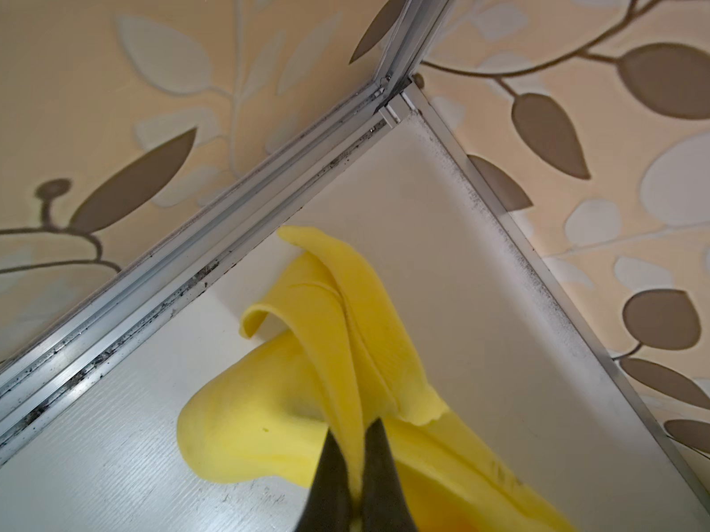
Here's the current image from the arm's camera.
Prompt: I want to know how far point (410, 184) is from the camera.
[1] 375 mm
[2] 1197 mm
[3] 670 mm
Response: 1

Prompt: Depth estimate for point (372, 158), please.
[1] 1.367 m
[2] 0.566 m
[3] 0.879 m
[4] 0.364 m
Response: 4

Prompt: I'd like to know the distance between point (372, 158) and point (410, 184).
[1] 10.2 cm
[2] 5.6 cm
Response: 2

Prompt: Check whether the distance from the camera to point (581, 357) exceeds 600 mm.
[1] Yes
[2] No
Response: 2

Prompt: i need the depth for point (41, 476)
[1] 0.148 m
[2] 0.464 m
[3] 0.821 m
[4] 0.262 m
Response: 4

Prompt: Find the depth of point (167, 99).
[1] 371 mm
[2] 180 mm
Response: 2

